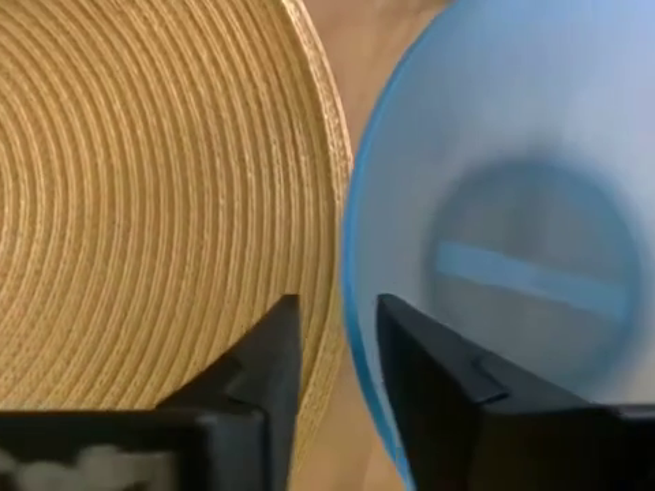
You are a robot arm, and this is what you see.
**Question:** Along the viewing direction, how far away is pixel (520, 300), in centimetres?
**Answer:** About 16.9 centimetres

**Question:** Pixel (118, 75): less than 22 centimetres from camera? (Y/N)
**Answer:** Y

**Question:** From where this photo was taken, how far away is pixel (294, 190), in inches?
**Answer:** About 6.3 inches

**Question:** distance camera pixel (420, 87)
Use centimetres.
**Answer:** About 15.7 centimetres

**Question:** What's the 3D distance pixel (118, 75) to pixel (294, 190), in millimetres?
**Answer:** About 75 millimetres

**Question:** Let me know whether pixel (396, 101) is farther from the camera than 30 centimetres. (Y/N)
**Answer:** N

